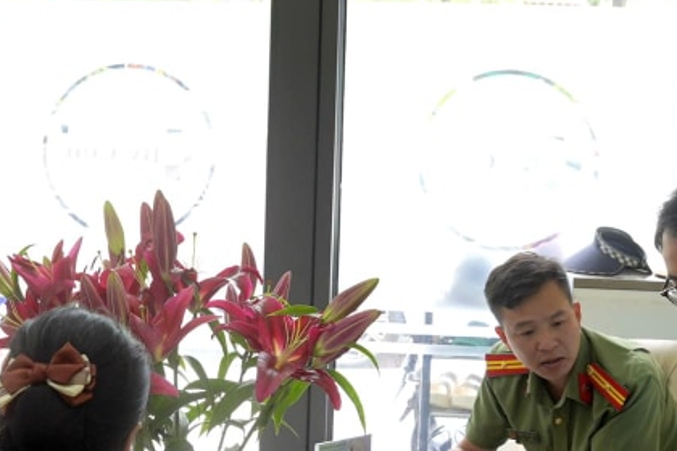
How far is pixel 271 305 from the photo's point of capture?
1713 millimetres

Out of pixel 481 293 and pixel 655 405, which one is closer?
pixel 655 405

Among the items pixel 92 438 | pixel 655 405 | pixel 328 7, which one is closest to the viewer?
pixel 92 438

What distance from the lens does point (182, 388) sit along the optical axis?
180 centimetres

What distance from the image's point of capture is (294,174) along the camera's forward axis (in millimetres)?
3893

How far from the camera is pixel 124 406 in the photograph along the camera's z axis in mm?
1268

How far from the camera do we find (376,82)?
392cm

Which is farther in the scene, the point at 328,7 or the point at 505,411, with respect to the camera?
the point at 328,7

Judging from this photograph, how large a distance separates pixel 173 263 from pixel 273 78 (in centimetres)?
239

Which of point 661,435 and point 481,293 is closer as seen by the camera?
point 661,435

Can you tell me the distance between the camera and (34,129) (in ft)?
13.2

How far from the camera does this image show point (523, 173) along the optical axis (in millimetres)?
3914

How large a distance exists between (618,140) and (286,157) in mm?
888

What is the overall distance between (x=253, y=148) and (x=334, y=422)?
791 millimetres

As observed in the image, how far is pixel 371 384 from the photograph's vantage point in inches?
160

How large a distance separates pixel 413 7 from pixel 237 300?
235 centimetres

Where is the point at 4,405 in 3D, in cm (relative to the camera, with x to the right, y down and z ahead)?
(-29, 15, 121)

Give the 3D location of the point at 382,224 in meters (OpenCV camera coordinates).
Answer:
(0.12, 0.00, 3.96)

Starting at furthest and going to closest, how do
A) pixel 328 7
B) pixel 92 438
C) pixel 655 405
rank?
pixel 328 7, pixel 655 405, pixel 92 438

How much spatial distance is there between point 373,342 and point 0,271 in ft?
7.78

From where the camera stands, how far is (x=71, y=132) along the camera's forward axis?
13.2ft

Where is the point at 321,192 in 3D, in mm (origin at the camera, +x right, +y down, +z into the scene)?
(-46, -89, 3892)

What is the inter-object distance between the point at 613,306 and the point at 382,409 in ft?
2.65
